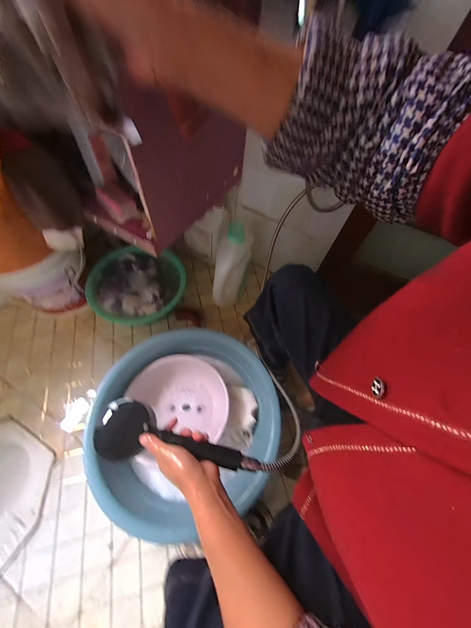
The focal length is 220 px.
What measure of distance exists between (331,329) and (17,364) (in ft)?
3.529

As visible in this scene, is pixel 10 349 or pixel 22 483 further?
pixel 10 349

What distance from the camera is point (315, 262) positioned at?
1.079 meters

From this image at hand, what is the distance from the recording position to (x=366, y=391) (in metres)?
0.215

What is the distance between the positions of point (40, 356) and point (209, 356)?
64.6 cm

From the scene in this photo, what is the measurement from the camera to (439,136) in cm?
18.0

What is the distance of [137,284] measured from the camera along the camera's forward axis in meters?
0.860

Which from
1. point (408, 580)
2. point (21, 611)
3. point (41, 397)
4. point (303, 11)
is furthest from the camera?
point (41, 397)

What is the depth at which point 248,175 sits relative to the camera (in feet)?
2.571

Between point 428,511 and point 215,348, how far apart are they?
2.038ft

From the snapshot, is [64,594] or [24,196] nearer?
[24,196]

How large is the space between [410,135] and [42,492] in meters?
1.080

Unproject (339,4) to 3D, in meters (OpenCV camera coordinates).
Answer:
(0.185, -0.552, 0.398)

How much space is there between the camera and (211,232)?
906 mm

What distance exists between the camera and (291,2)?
1.319ft

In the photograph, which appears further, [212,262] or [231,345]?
[212,262]

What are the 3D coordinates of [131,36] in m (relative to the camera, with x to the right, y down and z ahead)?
(-0.078, -0.208, 0.168)

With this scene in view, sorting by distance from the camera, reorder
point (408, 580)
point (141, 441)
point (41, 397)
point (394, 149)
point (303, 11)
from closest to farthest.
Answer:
point (408, 580) < point (394, 149) < point (141, 441) < point (303, 11) < point (41, 397)

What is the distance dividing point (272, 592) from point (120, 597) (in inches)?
24.52

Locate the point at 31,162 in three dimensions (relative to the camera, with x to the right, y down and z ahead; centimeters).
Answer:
(-39.6, -29.4, 43.4)

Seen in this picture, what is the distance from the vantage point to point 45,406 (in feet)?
2.489

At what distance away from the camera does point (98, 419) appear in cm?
52.8

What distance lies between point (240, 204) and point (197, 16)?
2.499 feet
